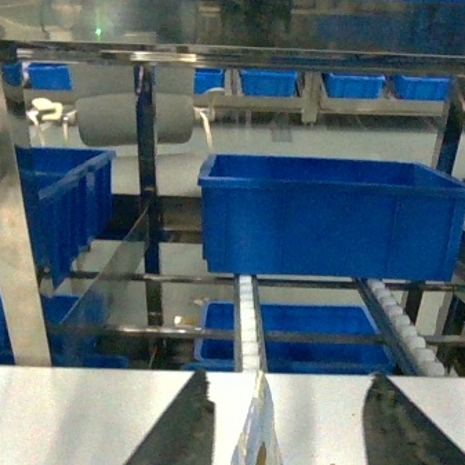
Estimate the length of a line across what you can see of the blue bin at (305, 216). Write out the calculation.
True span ≈ 44.1 cm
Edges: (203, 212), (461, 223)
Span in the image = √((461 - 203)² + (223 - 212)²) = 258 px
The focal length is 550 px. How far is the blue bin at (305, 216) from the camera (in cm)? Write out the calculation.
Depth = focal length · true span / span in the image = 550 · 44.1 / 258 = 94.0 cm
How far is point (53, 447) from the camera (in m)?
0.471
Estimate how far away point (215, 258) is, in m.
0.965
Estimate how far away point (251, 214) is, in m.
0.933
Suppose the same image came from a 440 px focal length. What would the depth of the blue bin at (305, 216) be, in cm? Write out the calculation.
Depth = focal length · true span / span in the image = 440 · 44.1 / 258 = 75.2 cm
